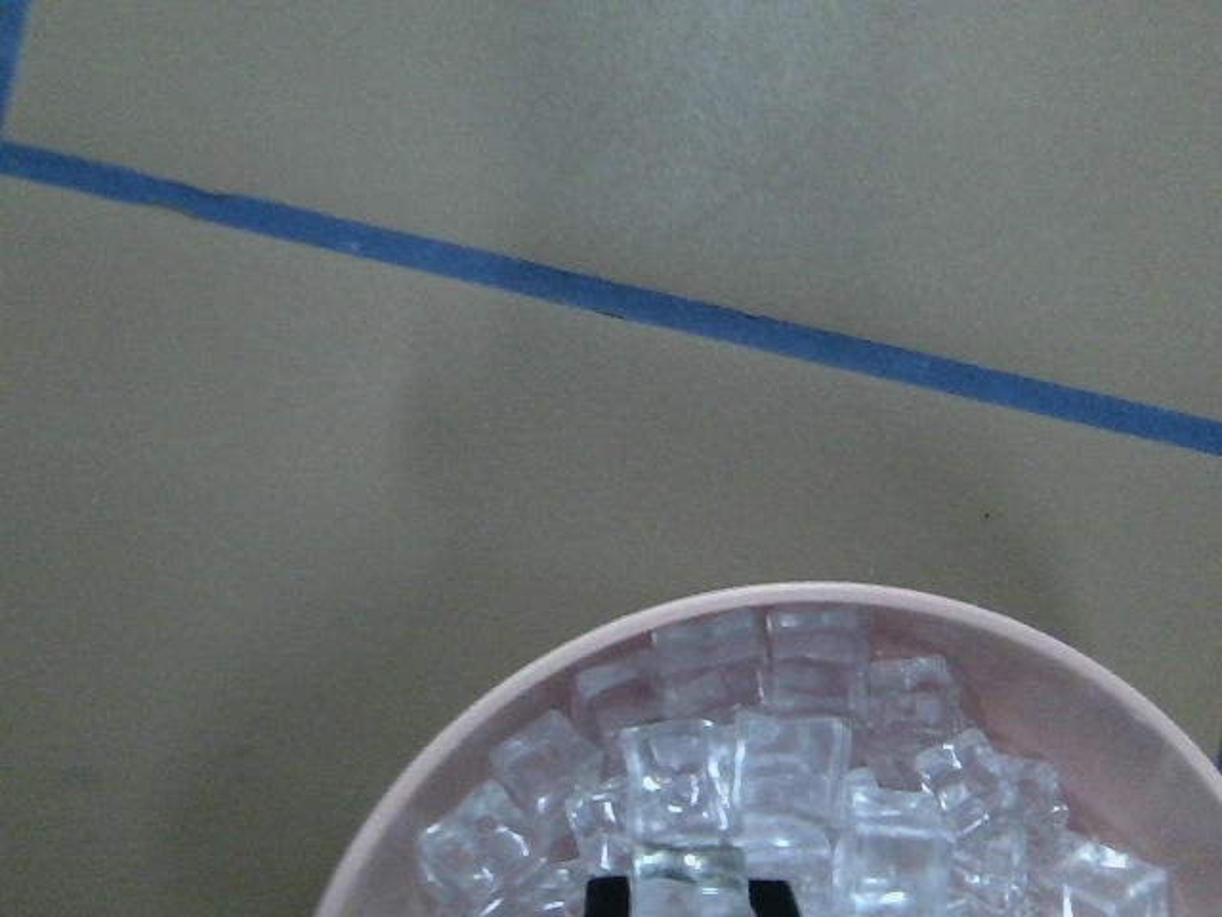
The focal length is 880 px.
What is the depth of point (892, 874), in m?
0.205
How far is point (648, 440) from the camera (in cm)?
26.4
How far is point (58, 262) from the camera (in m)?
0.260
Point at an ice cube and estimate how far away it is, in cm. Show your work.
Location: (791, 759)
Edges: (736, 761), (844, 771)
Span in the image = √((844 - 736)² + (771 - 761)²) = 108 px
Physical span ≈ 2.6 cm
Distance from the camera = focal length × physical span / span in the image = 880 × 2.6 / 108 = 21.2 cm
